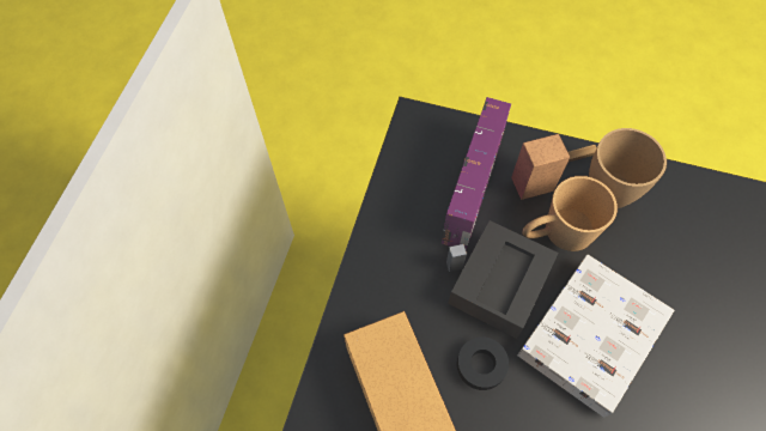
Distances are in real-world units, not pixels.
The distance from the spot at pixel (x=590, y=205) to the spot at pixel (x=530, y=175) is 10.4 centimeters.
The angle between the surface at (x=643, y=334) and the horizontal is 0 degrees.
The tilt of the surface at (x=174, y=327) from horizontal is 90 degrees.
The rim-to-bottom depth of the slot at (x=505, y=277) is 1.1 centimeters.
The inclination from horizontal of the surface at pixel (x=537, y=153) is 0 degrees.
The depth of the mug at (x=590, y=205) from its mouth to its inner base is 7.6 centimeters.
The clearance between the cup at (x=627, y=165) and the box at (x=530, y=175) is 3.8 centimeters.
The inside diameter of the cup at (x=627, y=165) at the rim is 8.6 centimeters.
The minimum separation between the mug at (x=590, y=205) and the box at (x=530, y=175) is 2.2 centimeters.
